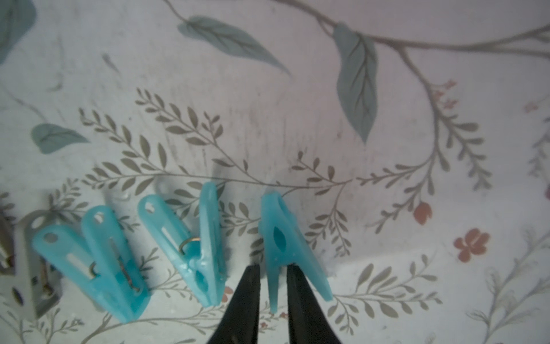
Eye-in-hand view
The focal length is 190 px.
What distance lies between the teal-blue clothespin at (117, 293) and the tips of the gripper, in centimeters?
7.3
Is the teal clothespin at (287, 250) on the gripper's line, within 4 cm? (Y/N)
Y
